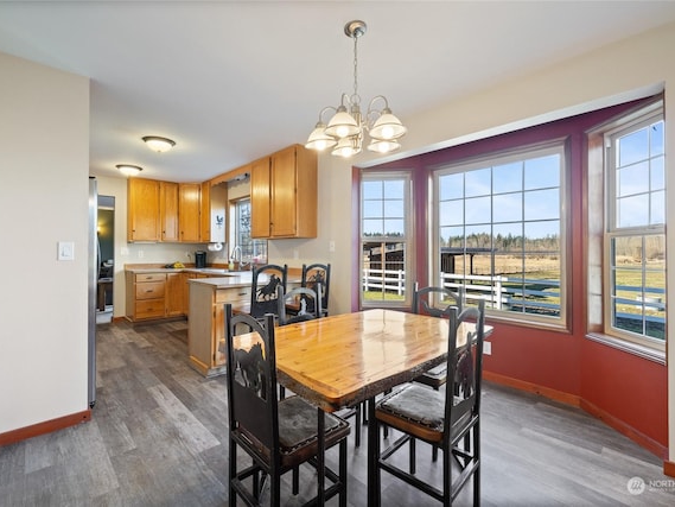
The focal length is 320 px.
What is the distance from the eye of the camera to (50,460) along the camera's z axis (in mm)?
1838

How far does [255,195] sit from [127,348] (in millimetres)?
2458

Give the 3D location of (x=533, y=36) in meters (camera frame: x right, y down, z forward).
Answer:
(1.11, -1.23, 1.84)

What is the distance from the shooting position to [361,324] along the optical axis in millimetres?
2020

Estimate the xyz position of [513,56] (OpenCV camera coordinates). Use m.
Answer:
(1.10, -1.23, 2.03)

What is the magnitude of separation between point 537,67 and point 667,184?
1.05m

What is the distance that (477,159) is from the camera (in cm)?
314

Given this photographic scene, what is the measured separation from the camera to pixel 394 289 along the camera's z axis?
142 inches

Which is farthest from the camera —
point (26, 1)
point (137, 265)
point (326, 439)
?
point (137, 265)

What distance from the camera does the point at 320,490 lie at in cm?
121

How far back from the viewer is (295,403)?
1535 mm

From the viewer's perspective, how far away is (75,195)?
7.31 feet

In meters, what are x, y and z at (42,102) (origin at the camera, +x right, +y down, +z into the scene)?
(-1.94, -0.99, 2.11)

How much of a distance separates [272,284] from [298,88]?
1569 millimetres

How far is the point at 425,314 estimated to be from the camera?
3.45m

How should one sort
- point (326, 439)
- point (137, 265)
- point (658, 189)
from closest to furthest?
point (326, 439) < point (658, 189) < point (137, 265)

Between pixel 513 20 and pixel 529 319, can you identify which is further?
pixel 529 319

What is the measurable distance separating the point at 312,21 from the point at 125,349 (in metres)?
4.00

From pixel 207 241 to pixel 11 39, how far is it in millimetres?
4064

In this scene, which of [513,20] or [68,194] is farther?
[68,194]

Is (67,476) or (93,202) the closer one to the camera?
(67,476)

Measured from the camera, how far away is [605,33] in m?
1.83

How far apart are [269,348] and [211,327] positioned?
217 centimetres
